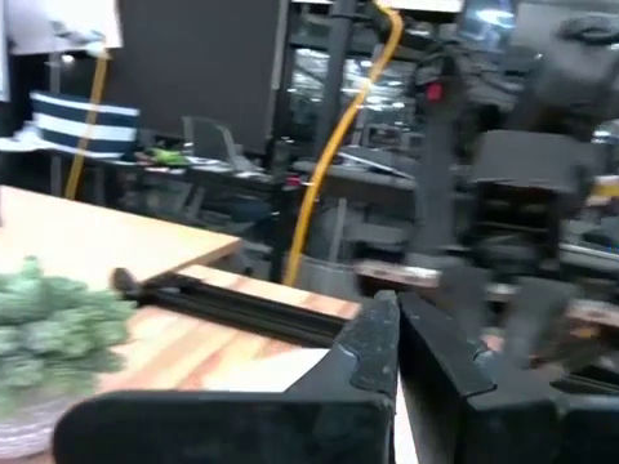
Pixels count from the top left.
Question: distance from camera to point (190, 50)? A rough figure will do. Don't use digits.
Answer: Three hundred thirty-one centimetres.

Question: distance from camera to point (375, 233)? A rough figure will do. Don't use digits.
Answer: Twenty-five centimetres.

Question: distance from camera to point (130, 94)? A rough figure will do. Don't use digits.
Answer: Three hundred forty-seven centimetres.

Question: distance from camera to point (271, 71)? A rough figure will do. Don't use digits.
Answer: Three hundred twenty-two centimetres.

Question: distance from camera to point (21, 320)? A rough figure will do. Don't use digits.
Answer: Thirty centimetres.

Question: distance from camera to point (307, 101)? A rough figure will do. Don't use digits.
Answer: Three hundred thirty-two centimetres.

